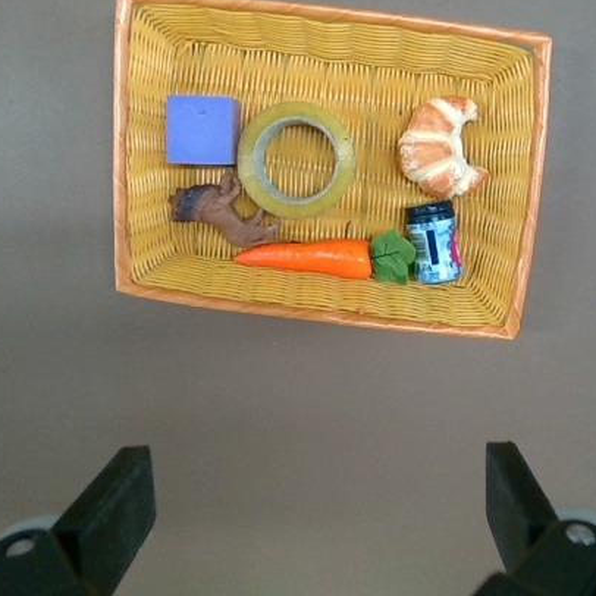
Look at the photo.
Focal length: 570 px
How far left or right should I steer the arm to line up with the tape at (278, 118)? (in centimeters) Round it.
6 cm left
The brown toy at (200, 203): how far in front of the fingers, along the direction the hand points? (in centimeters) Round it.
41 cm
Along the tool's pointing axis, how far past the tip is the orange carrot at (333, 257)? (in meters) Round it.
0.41 m
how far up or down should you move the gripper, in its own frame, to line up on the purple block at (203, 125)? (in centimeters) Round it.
13 cm up
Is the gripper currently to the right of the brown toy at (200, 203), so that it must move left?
yes
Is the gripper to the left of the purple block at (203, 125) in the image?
no
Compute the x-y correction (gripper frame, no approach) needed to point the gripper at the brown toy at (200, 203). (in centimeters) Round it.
14 cm left, 6 cm up
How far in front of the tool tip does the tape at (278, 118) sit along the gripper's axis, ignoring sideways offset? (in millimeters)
388 mm
